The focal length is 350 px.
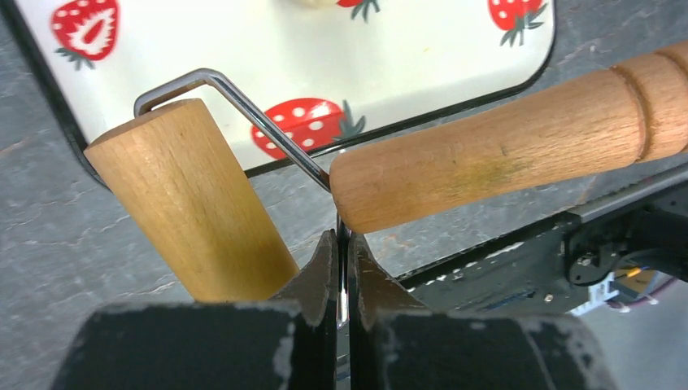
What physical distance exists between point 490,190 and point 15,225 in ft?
0.90

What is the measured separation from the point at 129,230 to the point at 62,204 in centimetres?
4.1

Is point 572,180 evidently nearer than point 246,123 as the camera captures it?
No

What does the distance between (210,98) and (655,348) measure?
0.64 meters

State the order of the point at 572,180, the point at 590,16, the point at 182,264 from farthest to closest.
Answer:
the point at 572,180
the point at 590,16
the point at 182,264

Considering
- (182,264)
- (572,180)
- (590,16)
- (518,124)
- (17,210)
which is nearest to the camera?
(518,124)

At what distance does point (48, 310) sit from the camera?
0.24 metres

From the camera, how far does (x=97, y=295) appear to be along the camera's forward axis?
245 millimetres

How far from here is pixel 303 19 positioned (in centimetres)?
23.6

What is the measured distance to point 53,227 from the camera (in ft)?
0.74

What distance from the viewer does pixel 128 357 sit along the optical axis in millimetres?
32

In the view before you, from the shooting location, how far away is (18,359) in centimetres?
24.1

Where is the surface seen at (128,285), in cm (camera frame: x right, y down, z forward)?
(-15.2, 6.4, 25.0)

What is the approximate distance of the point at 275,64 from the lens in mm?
238

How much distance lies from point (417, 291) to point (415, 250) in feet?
0.14

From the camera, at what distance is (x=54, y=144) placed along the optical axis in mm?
215

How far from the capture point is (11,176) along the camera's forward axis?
21.3cm

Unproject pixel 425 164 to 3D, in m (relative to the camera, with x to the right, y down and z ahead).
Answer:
(0.024, -0.009, 0.101)

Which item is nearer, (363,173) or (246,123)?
(363,173)

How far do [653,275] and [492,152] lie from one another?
49.3cm

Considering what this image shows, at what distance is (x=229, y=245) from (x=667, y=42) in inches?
17.88

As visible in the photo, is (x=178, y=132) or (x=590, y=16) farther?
(x=590, y=16)

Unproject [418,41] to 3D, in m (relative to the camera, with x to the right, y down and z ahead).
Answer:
(0.056, -0.115, 0.264)
